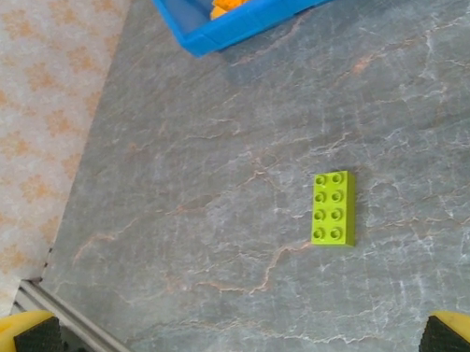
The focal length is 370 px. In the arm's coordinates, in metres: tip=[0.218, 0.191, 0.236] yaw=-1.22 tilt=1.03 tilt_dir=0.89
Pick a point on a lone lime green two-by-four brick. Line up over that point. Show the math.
Lone lime green two-by-four brick: at (334, 209)
Spot straight below the gripper: (448, 330)
Gap right in the picture ≈ -0.066 m
Gap up in the picture ≈ 0.097 m
Picture right, in the arm's axes = (cos(yaw), sin(yaw)) = (cos(-1.22), sin(-1.22)) = (0.344, -0.939)
Picture up, in the arm's axes = (-sin(yaw), cos(yaw)) = (0.939, 0.344)
Move = gap right × picture right + gap up × picture up = -0.066 × (0.344, -0.939) + 0.097 × (0.939, 0.344) = (0.068, 0.095) m
Target = tip + move = (0.218, 0.191) + (0.068, 0.095) = (0.286, 0.286) m
Distance to move = √(0.068² + 0.095²) = 0.117 m
Already lined up (within 0.02 m)? 0.117 ≥ 0.02, so no
